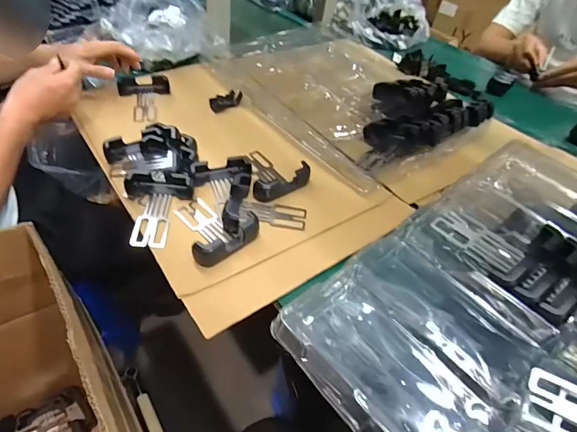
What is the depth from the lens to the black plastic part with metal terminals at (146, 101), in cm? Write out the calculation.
Edges: (118, 93), (170, 93)
Physical size across the view ≈ 10.1 cm
Size in the image = 170 − 118 = 52 px
Focal length ≈ 360 px
Depth = focal length × physical size ÷ size in the image = 360 × 10.1 ÷ 52 = 69.9 cm
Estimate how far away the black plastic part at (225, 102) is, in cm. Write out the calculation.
Edges: (209, 107), (242, 95)
Physical size across the view ≈ 6.8 cm
Size in the image = √((242 − 209)² + (107 − 95)²) = 35 px
Depth = focal length × physical size ÷ size in the image = 360 × 6.8 ÷ 35 = 69.9 cm
